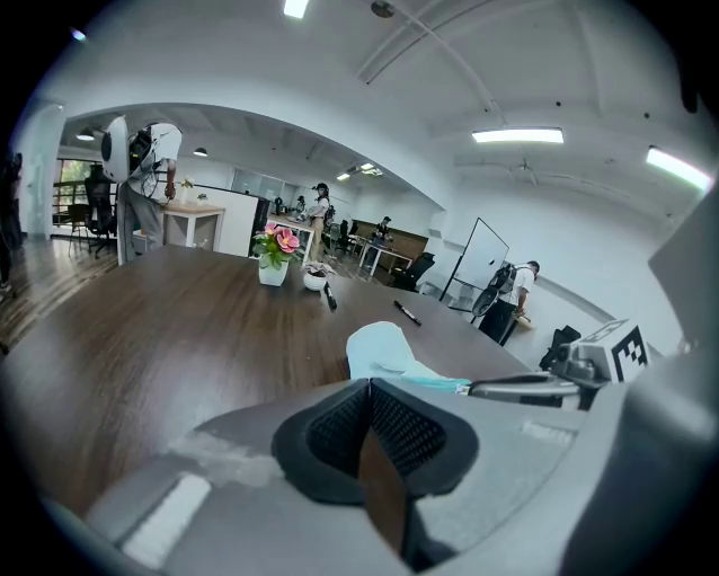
The pouch at (381, 347) lies at roughly 0.2 m from the camera.
The spot at pixel (353, 207) lies at roughly 5.2 m from the camera.
The spot at pixel (469, 175) lies at roughly 2.9 m from the camera.
The spot at pixel (354, 290) lies at roughly 0.6 m from the camera.
The spot at pixel (343, 194) lies at roughly 4.9 m from the camera.
